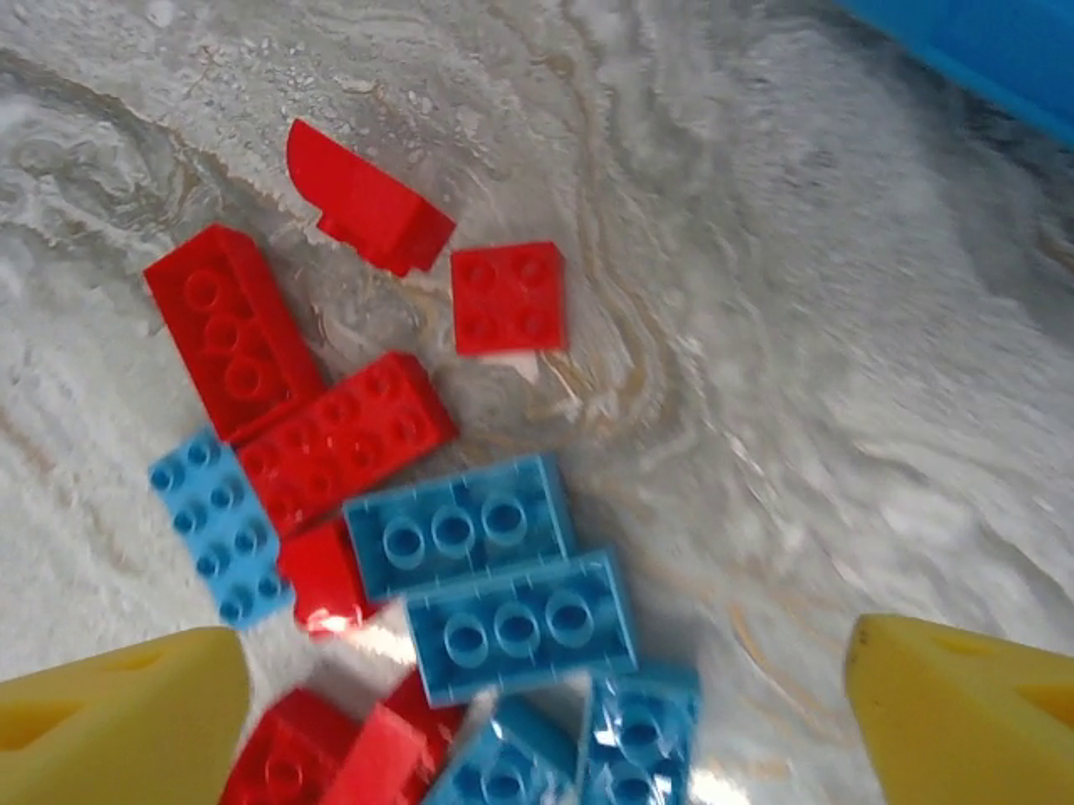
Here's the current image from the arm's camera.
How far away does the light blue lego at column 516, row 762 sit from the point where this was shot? 8in
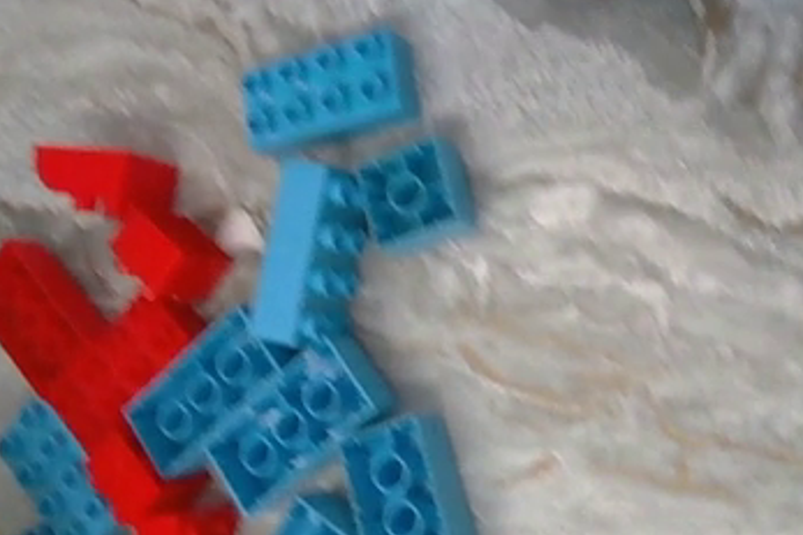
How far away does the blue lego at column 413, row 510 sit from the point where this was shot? 12in
